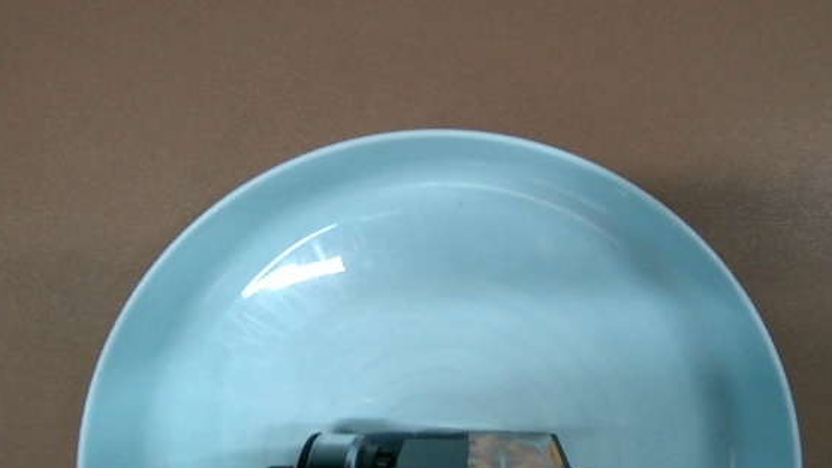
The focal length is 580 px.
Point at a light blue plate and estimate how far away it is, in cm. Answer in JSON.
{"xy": [427, 278], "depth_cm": 15.7}
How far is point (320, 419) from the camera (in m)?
0.161
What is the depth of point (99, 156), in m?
0.161
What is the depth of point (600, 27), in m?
0.159
